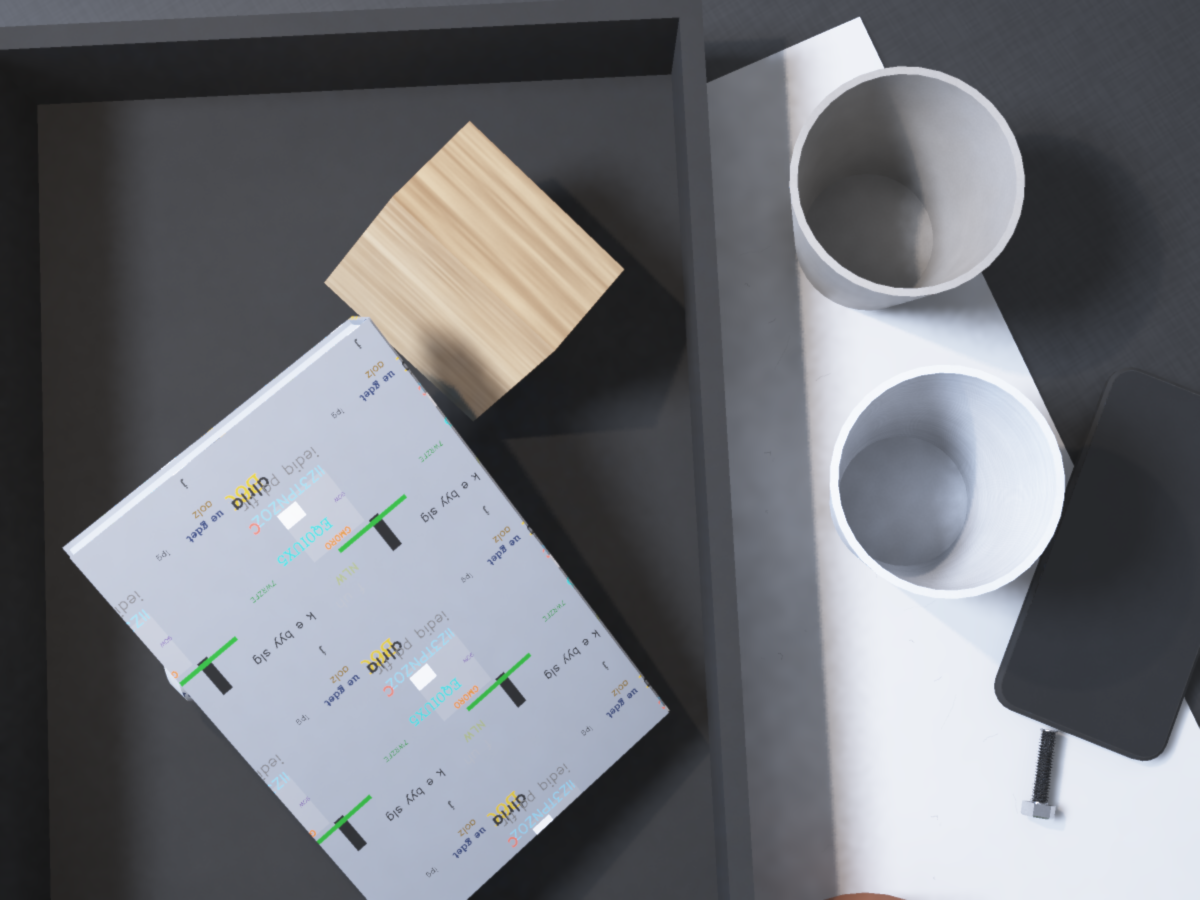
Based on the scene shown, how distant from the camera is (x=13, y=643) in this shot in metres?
0.708

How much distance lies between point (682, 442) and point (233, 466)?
0.692 feet

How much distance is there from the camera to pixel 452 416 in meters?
0.762

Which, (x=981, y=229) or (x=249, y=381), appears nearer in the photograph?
(x=981, y=229)

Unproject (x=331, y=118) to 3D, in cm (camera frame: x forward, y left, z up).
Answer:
(77.6, 11.9, 14.7)

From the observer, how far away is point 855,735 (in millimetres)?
751

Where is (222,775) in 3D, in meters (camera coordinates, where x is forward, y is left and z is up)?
(0.745, 0.160, -0.138)

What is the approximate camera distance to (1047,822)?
74.8cm

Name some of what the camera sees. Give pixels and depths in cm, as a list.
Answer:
- bolt (1042, 780): 74.2 cm
- phone (1117, 578): 75.1 cm

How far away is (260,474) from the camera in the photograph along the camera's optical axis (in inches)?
25.18

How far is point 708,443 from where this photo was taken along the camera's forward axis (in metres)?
0.689

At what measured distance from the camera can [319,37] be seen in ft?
2.329

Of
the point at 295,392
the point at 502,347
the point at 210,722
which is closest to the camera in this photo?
the point at 295,392

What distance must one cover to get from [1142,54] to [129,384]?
0.473 m

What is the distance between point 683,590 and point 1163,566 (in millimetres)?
206

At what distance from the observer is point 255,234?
30.34 inches

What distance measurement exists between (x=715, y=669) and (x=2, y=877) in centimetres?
28.9

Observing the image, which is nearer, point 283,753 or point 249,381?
point 283,753
